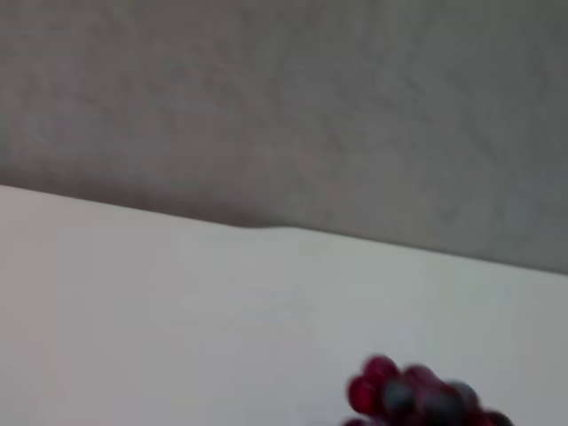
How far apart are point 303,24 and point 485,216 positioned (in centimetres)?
22.8

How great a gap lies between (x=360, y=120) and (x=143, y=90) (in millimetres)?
203

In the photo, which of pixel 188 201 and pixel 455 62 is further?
pixel 188 201

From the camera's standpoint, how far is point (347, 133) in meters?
0.469

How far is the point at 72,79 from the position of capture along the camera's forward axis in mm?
509

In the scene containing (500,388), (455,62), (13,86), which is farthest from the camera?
(13,86)

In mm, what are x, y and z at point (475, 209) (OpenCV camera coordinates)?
(161, -4, 470)

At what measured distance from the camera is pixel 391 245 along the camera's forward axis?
500 millimetres

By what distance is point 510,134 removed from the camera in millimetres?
437

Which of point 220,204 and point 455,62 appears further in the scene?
point 220,204

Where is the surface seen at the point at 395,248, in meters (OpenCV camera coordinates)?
(0.097, 0.032, 0.495)

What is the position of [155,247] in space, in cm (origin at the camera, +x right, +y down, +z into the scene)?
(-11.3, 2.8, 45.3)

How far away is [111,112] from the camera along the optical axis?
514 mm

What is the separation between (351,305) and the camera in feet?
1.336

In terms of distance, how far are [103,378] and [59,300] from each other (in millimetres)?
87

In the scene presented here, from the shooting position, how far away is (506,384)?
0.351 m

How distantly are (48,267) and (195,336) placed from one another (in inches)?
5.45

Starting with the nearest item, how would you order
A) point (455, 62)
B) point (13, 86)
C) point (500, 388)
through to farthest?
point (500, 388) → point (455, 62) → point (13, 86)

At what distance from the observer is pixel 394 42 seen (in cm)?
44.0

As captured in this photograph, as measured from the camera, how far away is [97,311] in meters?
0.370

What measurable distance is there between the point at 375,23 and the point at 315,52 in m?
0.055

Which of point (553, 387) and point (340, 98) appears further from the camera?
point (340, 98)

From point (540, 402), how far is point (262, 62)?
336 mm
